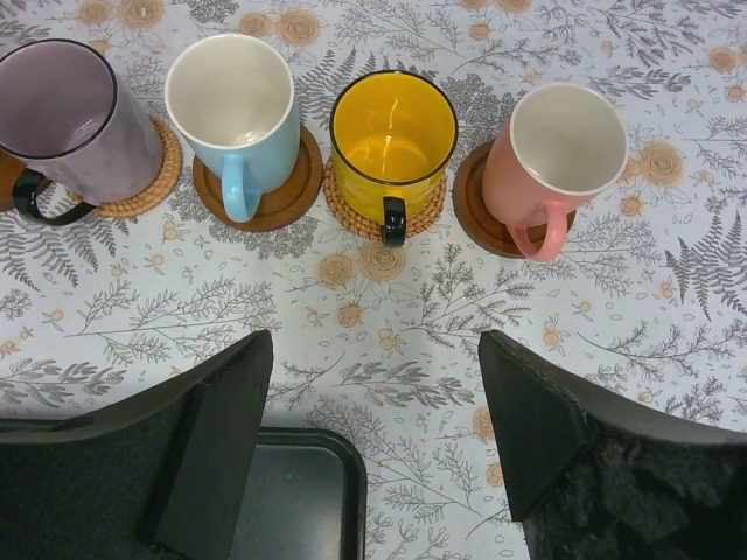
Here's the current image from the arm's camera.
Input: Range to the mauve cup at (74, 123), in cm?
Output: Approximately 35.8 cm.
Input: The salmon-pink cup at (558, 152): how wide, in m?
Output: Looks like 0.072 m.
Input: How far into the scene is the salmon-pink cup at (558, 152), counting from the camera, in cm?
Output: Roughly 34.1 cm from the viewpoint.
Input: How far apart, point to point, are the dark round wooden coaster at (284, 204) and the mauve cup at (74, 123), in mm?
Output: Best guess: 175 mm.
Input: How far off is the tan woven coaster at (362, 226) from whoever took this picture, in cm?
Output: Looks like 38.7 cm.
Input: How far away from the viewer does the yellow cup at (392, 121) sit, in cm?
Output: Estimated at 36.7 cm.
